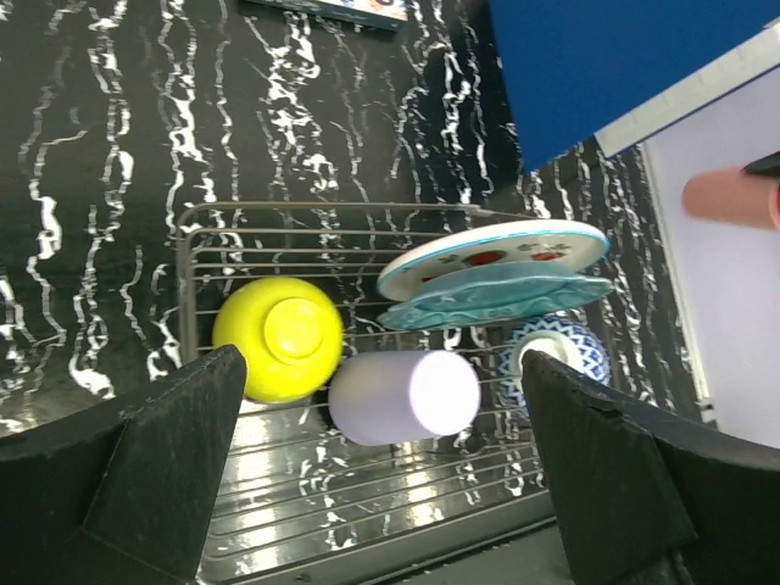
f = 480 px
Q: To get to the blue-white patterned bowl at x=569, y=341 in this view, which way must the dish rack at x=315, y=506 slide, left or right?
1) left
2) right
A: 2
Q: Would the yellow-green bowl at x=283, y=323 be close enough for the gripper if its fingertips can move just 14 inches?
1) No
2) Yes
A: 2
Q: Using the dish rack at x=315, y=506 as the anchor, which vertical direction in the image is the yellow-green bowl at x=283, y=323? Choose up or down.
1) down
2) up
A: 2
